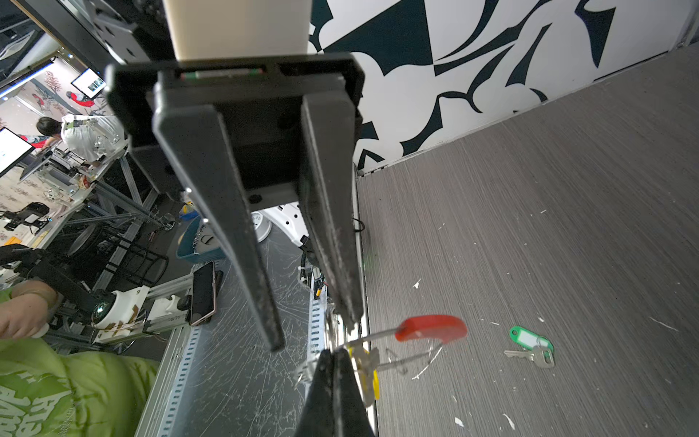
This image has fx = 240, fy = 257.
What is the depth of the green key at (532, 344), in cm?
32.3
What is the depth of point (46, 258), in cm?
65.2
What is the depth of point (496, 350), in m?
0.355
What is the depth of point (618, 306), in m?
0.322
